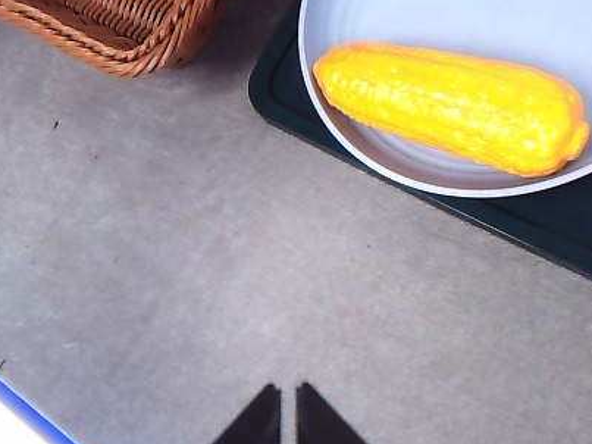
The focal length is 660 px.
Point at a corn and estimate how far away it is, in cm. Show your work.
Position in the image: (510, 116)
Opposite edges: (325, 55), (586, 141)
Size in pixels = sqrt((586 - 325)**2 + (141 - 55)**2) = 275 px
Actual size ~ 13.2 cm
Distance = focal length * actual size / size in pixels = 660 * 13.2 / 275 = 31.7 cm
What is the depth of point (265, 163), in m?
0.381
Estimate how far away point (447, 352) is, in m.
0.321
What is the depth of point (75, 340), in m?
0.396
